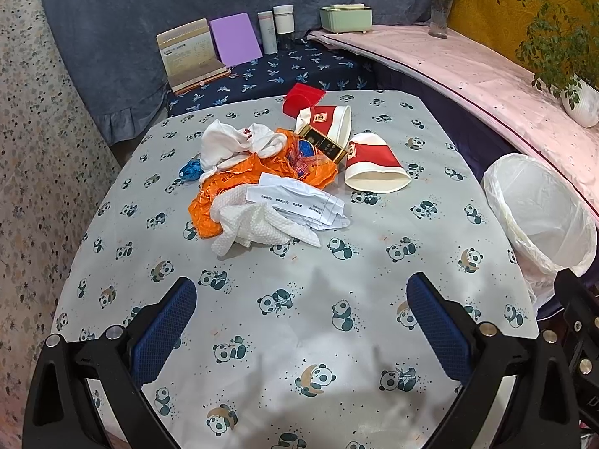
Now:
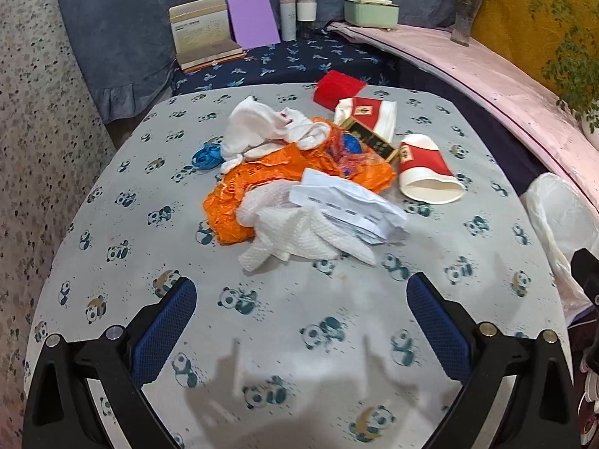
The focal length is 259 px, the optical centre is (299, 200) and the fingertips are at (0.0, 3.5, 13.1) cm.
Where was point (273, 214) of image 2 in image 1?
[231, 209]
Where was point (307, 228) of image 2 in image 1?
[261, 219]
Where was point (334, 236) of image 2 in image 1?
[283, 224]
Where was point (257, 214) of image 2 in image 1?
[219, 210]
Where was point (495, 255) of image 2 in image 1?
[443, 234]
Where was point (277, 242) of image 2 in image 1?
[236, 231]
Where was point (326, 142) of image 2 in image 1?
[287, 149]
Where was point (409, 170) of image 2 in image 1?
[352, 165]
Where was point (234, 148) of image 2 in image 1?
[210, 162]
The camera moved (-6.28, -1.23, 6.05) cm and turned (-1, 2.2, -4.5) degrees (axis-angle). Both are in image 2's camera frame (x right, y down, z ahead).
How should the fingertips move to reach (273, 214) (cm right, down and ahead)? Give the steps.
In image 1: (231, 209)
Lens distortion: small
Corrected for the turn = (231, 209) rotated by (1, -2.2, 4.5) degrees = (220, 199)
Disparity in x = 220 − 273 = -53 px
Pixels from centre = 220 − 299 = -79 px
Depth = (focal length × move right − pixels from centre × move ahead) ÷ disparity = (259 × (-6.28) − (-79) × 6.05) ÷ (-53) = (-1626.52 − (-477.95)) ÷ (-53) = -1148.57 ÷ (-53) = 21.7 cm
Right of the camera = (x − centre x) × depth ÷ focal length = (273 − 299) × 21.7 ÷ 259 = -2.2 cm
Down from the camera = (y − centre y) × depth ÷ focal length = (214 − 200) × 21.7 ÷ 259 = 1.2 cm
From the fingertips = (right, down, depth) − fingertips = (-2.2, 1.2, 21.7) − (0.0, 3.5, 13.1) = (-2.2, -2.3, 8.6) cm
Between the fingers? no
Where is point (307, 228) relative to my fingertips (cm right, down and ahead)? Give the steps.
In image 1: (261, 219)
Lens distortion: small
Corrected for the turn = (261, 219) rotated by (1, -2.2, 4.5) degrees = (250, 211)
Disparity in x = 250 − 307 = -57 px
Pixels from centre = 250 − 299 = -49 px
Depth = (focal length × move right − pixels from centre × move ahead) ÷ disparity = (259 × (-6.28) − (-49) × 6.05) ÷ (-57) = (-1626.52 − (-296.45)) ÷ (-57) = -1330.07 ÷ (-57) = 23.3 cm
Right of the camera = (x − centre x) × depth ÷ focal length = (307 − 299) × 23.3 ÷ 259 = 0.7 cm
Down from the camera = (y − centre y) × depth ÷ focal length = (228 − 200) × 23.3 ÷ 259 = 2.5 cm
From the fingertips = (right, down, depth) − fingertips = (0.7, 2.5, 23.3) − (0.0, 3.5, 13.1) = (0.7, -1.0, 10.2) cm
Between the fingers? no
